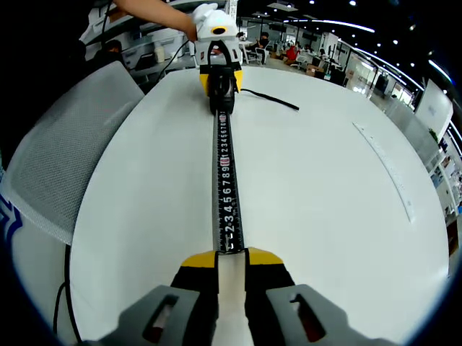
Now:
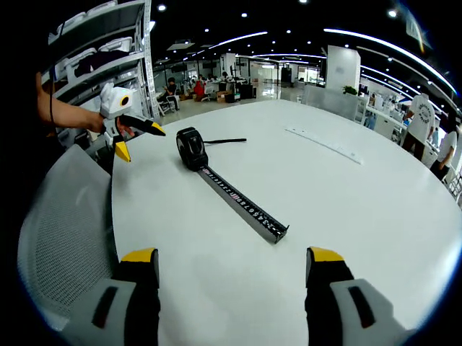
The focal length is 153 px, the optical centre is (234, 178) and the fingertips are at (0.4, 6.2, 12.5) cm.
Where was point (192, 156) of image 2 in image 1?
[214, 95]
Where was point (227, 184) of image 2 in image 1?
[229, 142]
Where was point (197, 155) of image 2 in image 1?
[221, 96]
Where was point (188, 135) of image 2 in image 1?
[218, 71]
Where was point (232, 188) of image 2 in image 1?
[230, 149]
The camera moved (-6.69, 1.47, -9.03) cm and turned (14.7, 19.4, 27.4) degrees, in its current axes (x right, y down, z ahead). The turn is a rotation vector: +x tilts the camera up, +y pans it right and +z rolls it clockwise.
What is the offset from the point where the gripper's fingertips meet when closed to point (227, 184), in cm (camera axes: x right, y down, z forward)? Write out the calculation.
Same point in image 1: (229, 142)
Lens distortion: small
Corrected for the turn = (229, 142) rotated by (-14.7, -19.4, -27.4) degrees = (169, 199)
Shift in x = 169 - 227 = -58 px
Pixels from centre = 169 - 234 = -65 px
Depth = (focal length * move right - pixels from centre * move ahead) / shift = (153 * (-6.69) - (-65) * (-9.03)) / (-58) = (-1023.57 - 586.95) / (-58) = -1610.52 / (-58) = 27.8 cm
Right of the camera = (x - centre x) * depth / focal length = (227 - 234) * 27.8 / 153 = -1.3 cm
Down from the camera = (y - centre y) * depth / focal length = (184 - 178) * 27.8 / 153 = 1.1 cm
From the fingertips = (right, down, depth) - fingertips = (-1.3, 1.1, 27.8) - (0.4, 6.2, 12.5) = (-1.7, -5.1, 15.3) cm
Between the fingers? no
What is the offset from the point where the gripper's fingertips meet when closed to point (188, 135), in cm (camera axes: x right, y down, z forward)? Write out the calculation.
Same point in image 1: (218, 71)
Lens distortion: too large to triangulate
Depth: about 30.7 cm
Right of the camera: about -9.8 cm
Down from the camera: about -9.1 cm
From the fingertips = (right, down, depth) - fingertips = (-9.8, -9.1, 30.7) - (0.4, 6.2, 12.5) = (-10.2, -15.3, 18.2) cm
Between the fingers? no
